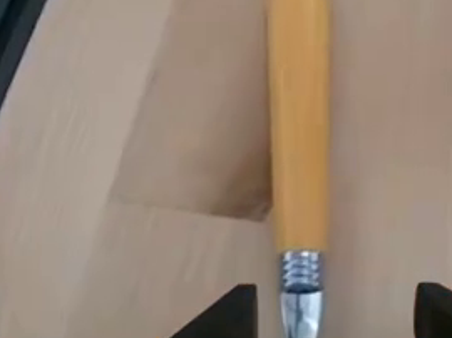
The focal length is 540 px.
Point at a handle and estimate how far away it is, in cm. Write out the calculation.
Position in the image: (300, 27)
Edge pixels: (270, 111), (327, 111)
Span in the image = 327 - 270 = 57 px
True span ~ 1.6 cm
Depth = focal length * true span / span in the image = 540 * 1.6 / 57 = 15.2 cm
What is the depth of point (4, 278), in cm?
15.0
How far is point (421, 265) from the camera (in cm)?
14.1
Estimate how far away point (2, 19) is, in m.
0.186
